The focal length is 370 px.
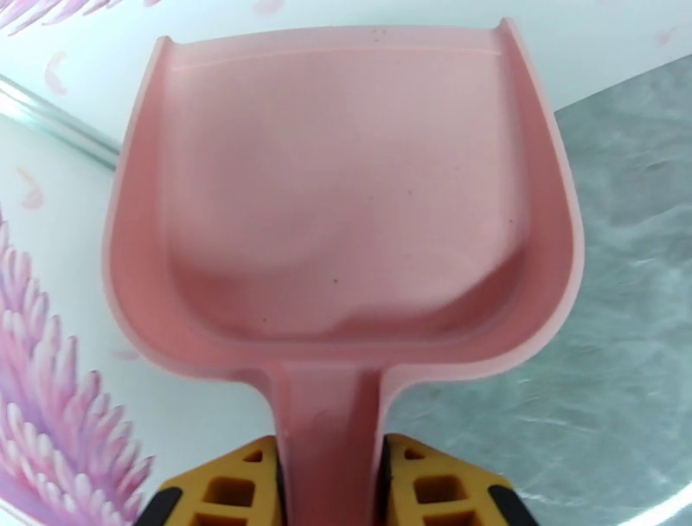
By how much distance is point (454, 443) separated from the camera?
1.396 feet

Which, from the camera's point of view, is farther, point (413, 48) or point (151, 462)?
point (151, 462)

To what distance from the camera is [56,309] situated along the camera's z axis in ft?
1.014

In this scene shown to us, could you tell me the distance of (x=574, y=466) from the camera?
0.320m

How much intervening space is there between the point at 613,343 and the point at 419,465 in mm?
428

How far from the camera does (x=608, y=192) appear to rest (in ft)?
1.312

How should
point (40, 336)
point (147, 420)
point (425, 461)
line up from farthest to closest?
1. point (147, 420)
2. point (40, 336)
3. point (425, 461)

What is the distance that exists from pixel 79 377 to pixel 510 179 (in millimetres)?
420

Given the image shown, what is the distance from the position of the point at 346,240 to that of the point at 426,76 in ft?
0.209

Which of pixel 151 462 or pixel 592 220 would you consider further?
pixel 592 220

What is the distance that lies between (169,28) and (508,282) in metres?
0.420

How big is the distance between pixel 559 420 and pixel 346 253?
0.411 m

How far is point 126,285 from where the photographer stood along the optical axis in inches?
3.76

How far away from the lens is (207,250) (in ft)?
0.385

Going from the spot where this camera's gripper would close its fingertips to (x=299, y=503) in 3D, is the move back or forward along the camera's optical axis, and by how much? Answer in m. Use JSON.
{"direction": "back", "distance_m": 0.019}

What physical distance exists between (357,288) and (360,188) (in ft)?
0.104

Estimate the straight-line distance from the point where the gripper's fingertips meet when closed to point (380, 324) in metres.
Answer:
0.041

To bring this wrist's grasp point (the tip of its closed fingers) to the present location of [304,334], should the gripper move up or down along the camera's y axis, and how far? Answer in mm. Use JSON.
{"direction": "up", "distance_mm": 28}

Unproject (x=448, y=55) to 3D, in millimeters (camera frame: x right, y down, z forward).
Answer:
(40, -77, 109)

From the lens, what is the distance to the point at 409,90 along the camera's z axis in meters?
0.110

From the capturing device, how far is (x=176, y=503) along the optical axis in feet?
0.193

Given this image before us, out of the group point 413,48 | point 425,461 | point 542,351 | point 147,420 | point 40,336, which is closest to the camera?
point 425,461

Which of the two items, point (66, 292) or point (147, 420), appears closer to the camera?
point (66, 292)

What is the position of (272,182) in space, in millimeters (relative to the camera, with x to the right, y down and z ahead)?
(-21, -28, 115)

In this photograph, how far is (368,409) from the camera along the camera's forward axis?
2.94 inches

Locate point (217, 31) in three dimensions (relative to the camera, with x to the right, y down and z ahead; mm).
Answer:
(-137, -272, 328)

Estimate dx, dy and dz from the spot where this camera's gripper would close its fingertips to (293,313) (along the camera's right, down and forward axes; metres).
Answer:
(-0.017, -0.035, 0.026)
